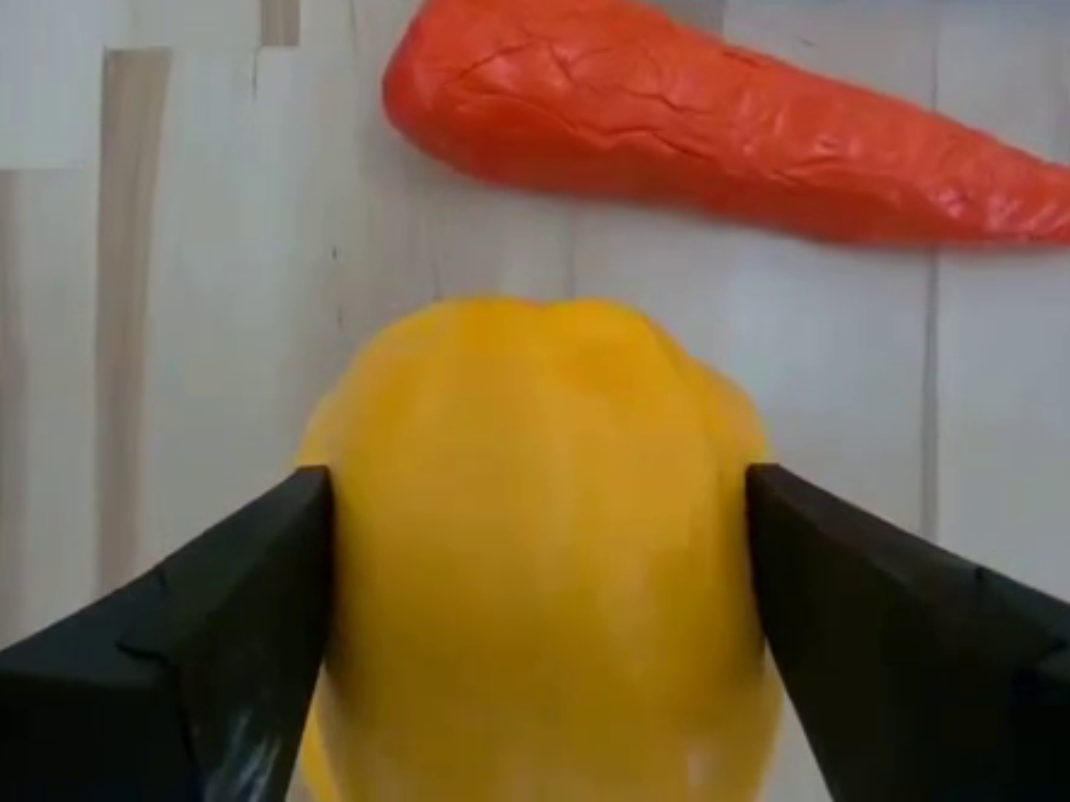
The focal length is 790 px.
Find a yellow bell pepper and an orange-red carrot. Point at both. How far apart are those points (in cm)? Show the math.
Yellow bell pepper: pixel (548, 672), depth ≈ 8.7 cm
Orange-red carrot: pixel (560, 90), depth ≈ 13.0 cm
Difference in the image plane ≈ 8.0 cm
Depth difference = 13.0 − 8.7 = 4.3 cm
Straight-line distance = √(difference in the image plane² + depth difference²) = √(8.0² + 4.3²) = 9.1 cm
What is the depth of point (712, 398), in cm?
10.5
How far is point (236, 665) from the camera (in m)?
0.071
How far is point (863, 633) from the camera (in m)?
0.077
